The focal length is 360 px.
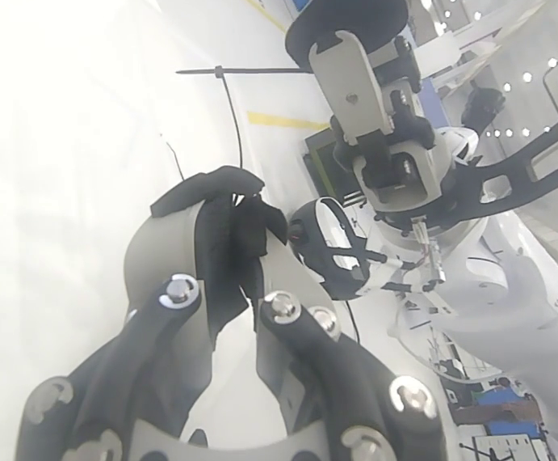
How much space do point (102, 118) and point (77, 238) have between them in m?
0.155

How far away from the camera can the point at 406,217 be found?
10.31 inches

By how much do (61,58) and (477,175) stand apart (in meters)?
0.403

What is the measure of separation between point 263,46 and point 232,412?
3.832 metres

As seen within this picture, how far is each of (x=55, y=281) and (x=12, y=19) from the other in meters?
0.261

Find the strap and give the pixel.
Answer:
[235,122]

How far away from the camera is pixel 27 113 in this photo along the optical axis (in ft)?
0.967

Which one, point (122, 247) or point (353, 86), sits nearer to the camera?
point (353, 86)

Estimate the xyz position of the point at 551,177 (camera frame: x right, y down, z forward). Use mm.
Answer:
(149, -30, 219)

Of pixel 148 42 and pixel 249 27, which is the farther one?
pixel 249 27

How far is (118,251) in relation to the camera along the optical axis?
338 mm

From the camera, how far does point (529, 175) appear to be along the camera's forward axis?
234mm

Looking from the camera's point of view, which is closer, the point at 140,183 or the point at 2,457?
the point at 2,457

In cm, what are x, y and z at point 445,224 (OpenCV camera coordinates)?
(11.2, -0.5, 26.5)

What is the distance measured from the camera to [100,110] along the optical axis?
37.8cm

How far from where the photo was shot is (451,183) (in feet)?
0.819

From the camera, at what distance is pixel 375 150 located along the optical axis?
20.5 centimetres

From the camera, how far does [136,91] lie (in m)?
0.448
